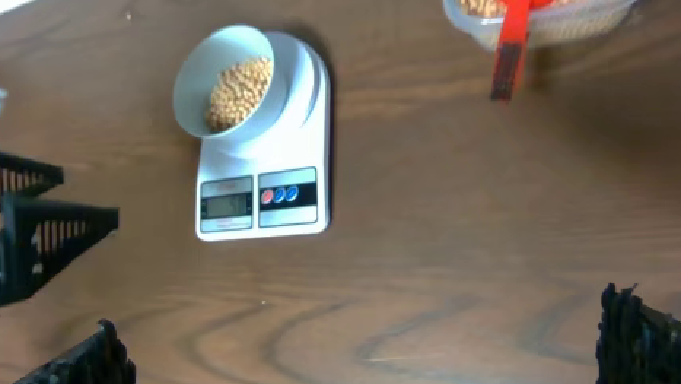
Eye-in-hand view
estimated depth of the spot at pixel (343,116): 48.8 cm
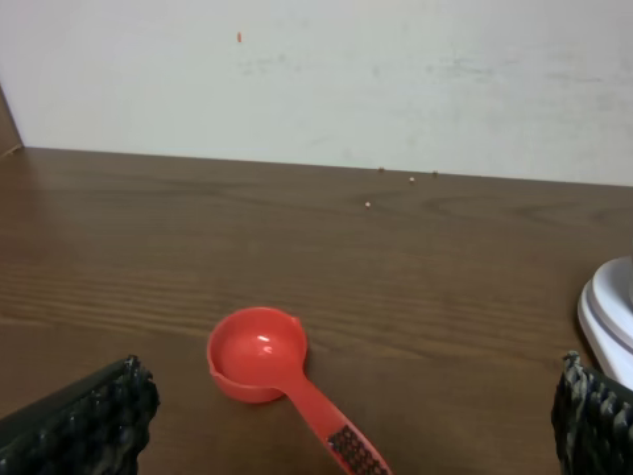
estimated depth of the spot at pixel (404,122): 56.8 cm
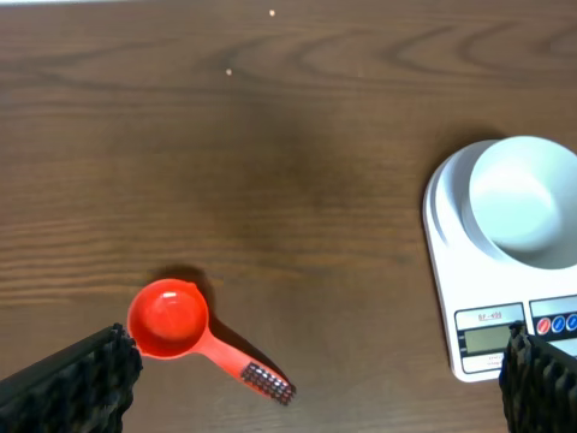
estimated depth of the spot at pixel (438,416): 33.0 cm
